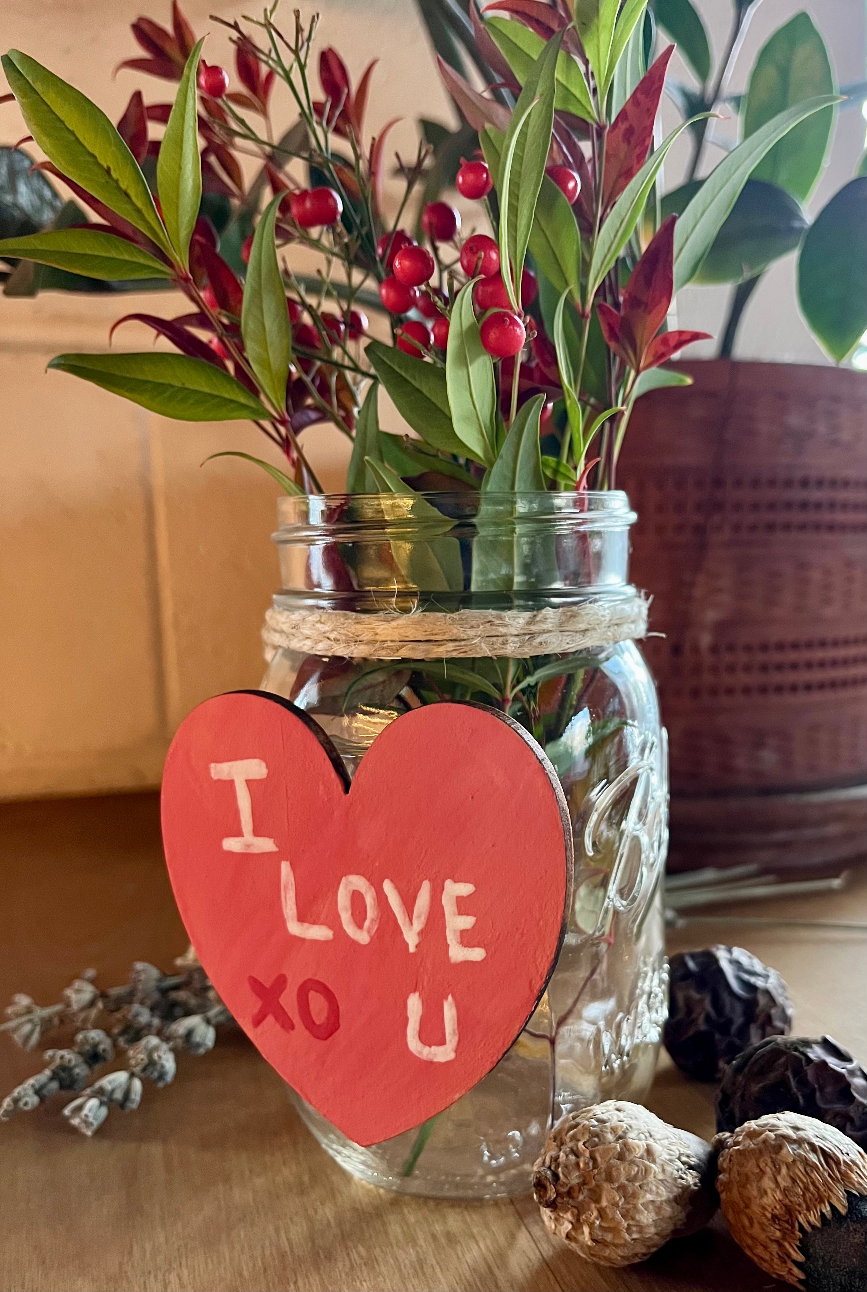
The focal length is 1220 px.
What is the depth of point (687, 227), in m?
0.227
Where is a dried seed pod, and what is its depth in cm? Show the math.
Pixel: (623, 1182)
Endpoints: (533, 1177), (713, 1189)
Size in pixels = sqrt((713 - 533)^2 + (1189 - 1177)^2) = 180 px
True size ≈ 3.0 cm
Depth = focal length * true size / size in pixels = 1220 * 3.0 / 180 = 20.3 cm
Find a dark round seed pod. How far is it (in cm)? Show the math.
Pixel: (721, 1008)
Endpoints: (674, 1061), (761, 961)
Size in pixels = sqrt((761 - 674)^2 + (1061 - 961)^2) = 133 px
True size ≈ 2.9 cm
Depth = focal length * true size / size in pixels = 1220 * 2.9 / 133 = 26.6 cm
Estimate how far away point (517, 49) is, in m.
0.229
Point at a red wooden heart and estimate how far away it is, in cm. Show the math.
Pixel: (368, 897)
Endpoints: (236, 695), (484, 1071)
Size in pixels = sqrt((484 - 236)^2 + (1071 - 695)^2) = 450 px
True size ≈ 8.1 cm
Depth = focal length * true size / size in pixels = 1220 * 8.1 / 450 = 22.0 cm
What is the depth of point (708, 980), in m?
0.266
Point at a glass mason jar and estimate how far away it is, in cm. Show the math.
Pixel: (568, 729)
Endpoints: (449, 496), (527, 1189)
Size in pixels = sqrt((527 - 449)^2 + (1189 - 496)^2) = 697 px
True size ≈ 13.5 cm
Depth = focal length * true size / size in pixels = 1220 * 13.5 / 697 = 23.6 cm
